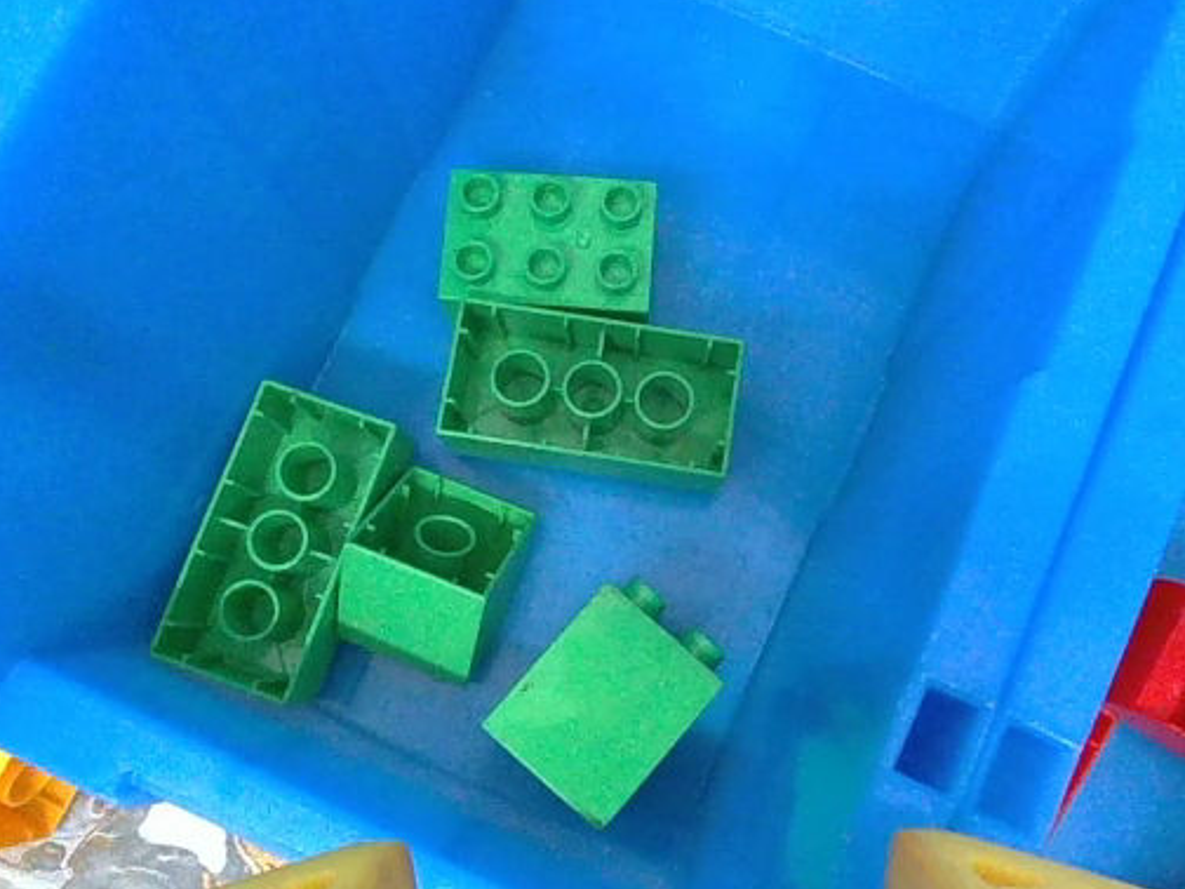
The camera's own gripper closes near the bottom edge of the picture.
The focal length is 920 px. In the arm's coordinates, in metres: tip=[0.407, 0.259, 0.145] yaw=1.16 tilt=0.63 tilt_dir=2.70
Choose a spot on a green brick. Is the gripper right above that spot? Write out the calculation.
Green brick: pixel (610, 697)
Spot straight below the gripper: (641, 799)
Offset right in the image ~ -0.007 m
Offset up in the image ~ 0.020 m
Image right, in the arm's axes = (cos(yaw), sin(yaw)) = (cos(1.16), sin(1.16)) = (0.399, 0.917)
Image up, in the arm's axes = (-sin(yaw), cos(yaw)) = (-0.917, 0.399)
Move = offset right * image right + offset up * image up = -0.007 * (0.399, 0.917) + 0.020 * (-0.917, 0.399) = (-0.021, 0.002) m
Target = tip + move = (0.407, 0.259) + (-0.021, 0.002) = (0.386, 0.261) m
Distance to move = sqrt((-0.021)**2 + 0.002**2) = 0.021 m
Lined up (within 0.02 m)? 0.021 >= 0.02, so no
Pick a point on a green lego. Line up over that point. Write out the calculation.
Green lego: pixel (558, 389)
Spot straight below the gripper: (641, 799)
Offset right in the image ~ -0.018 m
Offset up in the image ~ 0.089 m
Image right, in the arm's axes = (cos(yaw), sin(yaw)) = (cos(1.16), sin(1.16)) = (0.399, 0.917)
Image up, in the arm's axes = (-sin(yaw), cos(yaw)) = (-0.917, 0.399)
Move = offset right * image right + offset up * image up = -0.018 * (0.399, 0.917) + 0.089 * (-0.917, 0.399) = (-0.089, 0.019) m
Target = tip + move = (0.407, 0.259) + (-0.089, 0.019) = (0.318, 0.278) m
Distance to move = sqrt((-0.089)**2 + 0.019**2) = 0.091 m
Already lined up (within 0.02 m)? 0.091 >= 0.02, so no
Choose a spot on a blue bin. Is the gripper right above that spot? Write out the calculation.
Blue bin: pixel (951, 130)
Spot straight below the gripper: (641, 799)
Offset right in the image ~ 0.082 m
Offset up in the image ~ 0.163 m
Image right, in the arm's axes = (cos(yaw), sin(yaw)) = (cos(1.16), sin(1.16)) = (0.399, 0.917)
Image up, in the arm's axes = (-sin(yaw), cos(yaw)) = (-0.917, 0.399)
Move = offset right * image right + offset up * image up = 0.082 * (0.399, 0.917) + 0.163 * (-0.917, 0.399) = (-0.117, 0.140) m
Target = tip + move = (0.407, 0.259) + (-0.117, 0.140) = (0.290, 0.399) m
Distance to move = sqrt((-0.117)**2 + 0.140**2) = 0.182 m
Lined up (within 0.02 m)? 0.182 >= 0.02, so no
